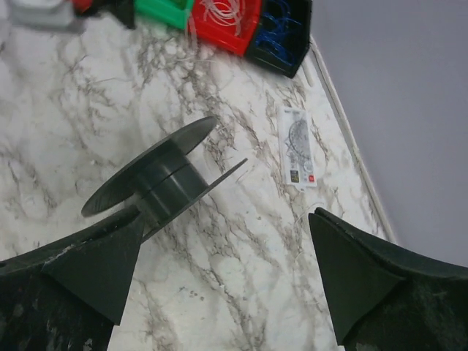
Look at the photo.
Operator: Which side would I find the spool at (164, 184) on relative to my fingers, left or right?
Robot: left
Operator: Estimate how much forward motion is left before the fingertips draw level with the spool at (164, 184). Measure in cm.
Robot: 12.6
